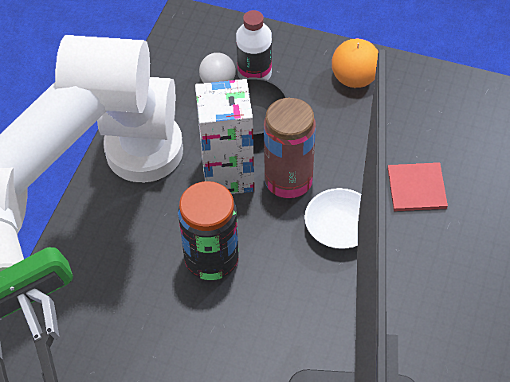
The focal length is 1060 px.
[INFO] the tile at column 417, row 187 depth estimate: 1.54m
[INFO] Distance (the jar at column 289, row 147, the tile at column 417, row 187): 0.22m
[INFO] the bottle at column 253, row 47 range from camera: 1.60m
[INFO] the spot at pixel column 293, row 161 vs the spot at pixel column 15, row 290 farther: the spot at pixel column 293, row 161
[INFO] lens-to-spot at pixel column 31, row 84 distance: 2.87m
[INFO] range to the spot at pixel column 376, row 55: 1.62m
